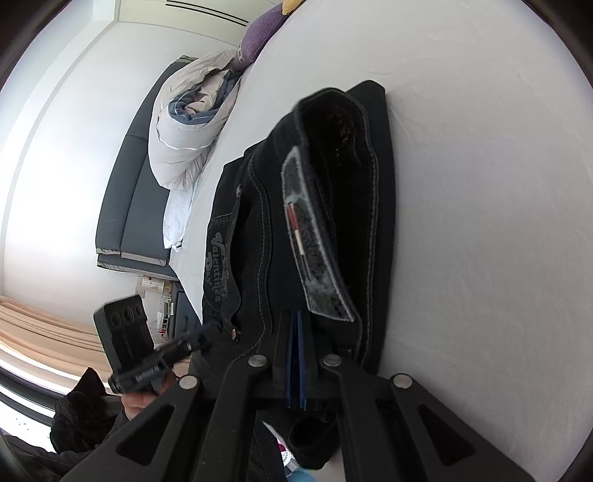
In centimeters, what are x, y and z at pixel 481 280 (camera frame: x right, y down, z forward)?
(7.2, 0.9, 6.8)

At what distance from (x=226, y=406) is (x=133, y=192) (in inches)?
74.89

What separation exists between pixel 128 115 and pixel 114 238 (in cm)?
119.7

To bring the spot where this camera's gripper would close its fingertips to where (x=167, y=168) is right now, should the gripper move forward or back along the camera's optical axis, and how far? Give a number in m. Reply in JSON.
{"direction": "forward", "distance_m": 0.774}

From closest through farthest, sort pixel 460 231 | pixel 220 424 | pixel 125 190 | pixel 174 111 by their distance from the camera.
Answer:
pixel 220 424 < pixel 460 231 < pixel 174 111 < pixel 125 190

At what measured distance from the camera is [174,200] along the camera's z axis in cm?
120.6

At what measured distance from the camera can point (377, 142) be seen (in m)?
0.110

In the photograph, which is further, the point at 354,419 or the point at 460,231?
the point at 460,231

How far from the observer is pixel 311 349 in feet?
0.293

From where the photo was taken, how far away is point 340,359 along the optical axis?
8.3cm

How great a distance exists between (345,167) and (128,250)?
1.777 metres

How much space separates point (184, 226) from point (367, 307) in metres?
1.249

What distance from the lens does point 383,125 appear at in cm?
10.9

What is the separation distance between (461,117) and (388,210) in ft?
0.213

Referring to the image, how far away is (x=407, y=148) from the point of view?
0.104 metres

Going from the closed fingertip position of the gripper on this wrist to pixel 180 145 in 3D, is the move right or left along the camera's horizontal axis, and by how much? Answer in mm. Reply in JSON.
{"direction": "left", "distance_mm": 487}

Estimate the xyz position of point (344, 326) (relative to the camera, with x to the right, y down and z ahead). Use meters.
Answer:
(0.022, 0.032, 0.104)

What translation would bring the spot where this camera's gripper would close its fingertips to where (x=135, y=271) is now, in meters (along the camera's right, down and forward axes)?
(-1.239, 0.063, 1.295)

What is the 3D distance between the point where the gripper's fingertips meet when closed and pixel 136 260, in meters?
1.772

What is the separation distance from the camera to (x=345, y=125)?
0.107 meters

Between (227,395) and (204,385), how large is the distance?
0.044 ft

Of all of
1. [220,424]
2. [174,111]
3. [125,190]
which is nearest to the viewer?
[220,424]

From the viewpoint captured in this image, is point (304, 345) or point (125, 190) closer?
point (304, 345)

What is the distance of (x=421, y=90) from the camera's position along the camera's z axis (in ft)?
0.305

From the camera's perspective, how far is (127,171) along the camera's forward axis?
135.8 cm

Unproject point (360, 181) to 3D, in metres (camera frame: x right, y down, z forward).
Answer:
(0.033, -0.040, 0.113)
